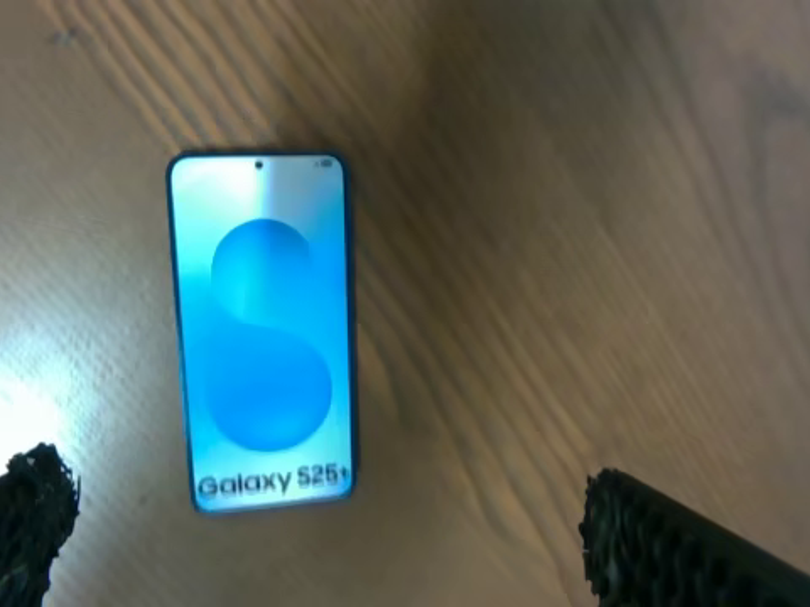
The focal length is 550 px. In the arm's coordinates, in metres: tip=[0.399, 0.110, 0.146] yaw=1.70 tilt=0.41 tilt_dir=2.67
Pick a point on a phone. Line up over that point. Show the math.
Phone: at (259, 204)
Where the gripper would land: (245, 341)
Error right in the image ~ 0.006 m
Error up in the image ~ 0.059 m
Image right, in the arm's axes = (cos(yaw), sin(yaw)) = (cos(1.70), sin(1.70)) = (-0.129, 0.992)
Image up, in the arm's axes = (-sin(yaw), cos(yaw)) = (-0.992, -0.129)
Move = error right * image right + error up * image up = 0.006 * (-0.129, 0.992) + 0.059 * (-0.992, -0.129) = (-0.059, -0.002) m
New position = tip + move = (0.399, 0.110) + (-0.059, -0.002) = (0.340, 0.108) m
Distance to move = sqrt((-0.059)**2 + (-0.002)**2) = 0.059 m
Lined up already (within 0.02 m)? 0.059 >= 0.02, so no
